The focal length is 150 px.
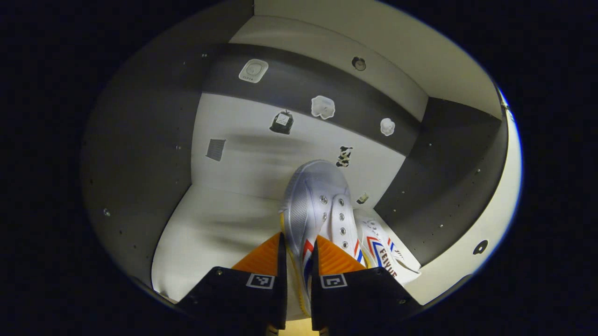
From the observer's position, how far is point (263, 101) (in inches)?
8.30

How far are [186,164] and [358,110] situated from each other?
0.333 meters

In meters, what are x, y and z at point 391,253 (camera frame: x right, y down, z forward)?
(0.151, 0.153, 0.175)

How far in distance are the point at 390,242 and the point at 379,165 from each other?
20.8 centimetres

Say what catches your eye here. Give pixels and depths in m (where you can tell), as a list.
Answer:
- white shoe [314,205]: 0.134 m
- cabinet [140,140]

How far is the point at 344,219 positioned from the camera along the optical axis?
0.150 m

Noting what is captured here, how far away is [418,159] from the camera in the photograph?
30.0cm

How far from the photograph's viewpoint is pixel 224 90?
7.29 inches

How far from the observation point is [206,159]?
236 mm

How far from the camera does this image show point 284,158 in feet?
0.886

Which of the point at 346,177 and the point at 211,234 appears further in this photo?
the point at 346,177

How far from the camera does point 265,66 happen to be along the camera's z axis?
17.9 cm

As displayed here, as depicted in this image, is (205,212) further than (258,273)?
Yes

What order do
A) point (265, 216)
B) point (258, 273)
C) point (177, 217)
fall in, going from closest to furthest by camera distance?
point (258, 273) → point (177, 217) → point (265, 216)

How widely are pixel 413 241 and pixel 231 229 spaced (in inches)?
16.14

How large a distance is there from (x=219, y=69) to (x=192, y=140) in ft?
0.471

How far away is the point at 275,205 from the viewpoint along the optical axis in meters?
0.299

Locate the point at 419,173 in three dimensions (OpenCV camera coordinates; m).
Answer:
(0.308, 0.008, 0.293)
